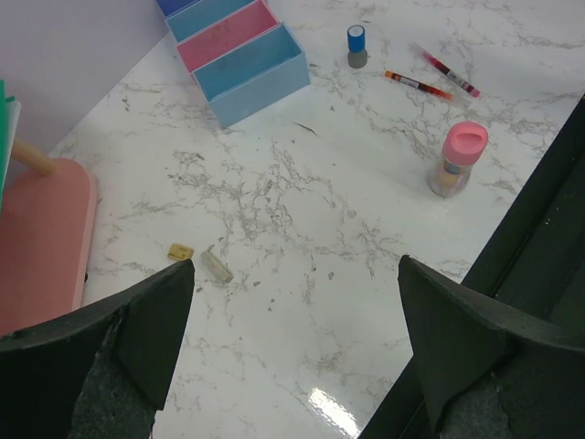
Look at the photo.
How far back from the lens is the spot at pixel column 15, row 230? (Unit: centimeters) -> 57.5 centimeters
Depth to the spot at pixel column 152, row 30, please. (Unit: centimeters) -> 69.3 centimeters
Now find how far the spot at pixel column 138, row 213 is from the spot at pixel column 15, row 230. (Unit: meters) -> 0.202 meters
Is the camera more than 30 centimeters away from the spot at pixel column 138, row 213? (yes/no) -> yes
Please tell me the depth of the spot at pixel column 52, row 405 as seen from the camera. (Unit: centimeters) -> 6.5 centimeters
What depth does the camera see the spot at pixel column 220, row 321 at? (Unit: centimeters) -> 49.1 centimeters
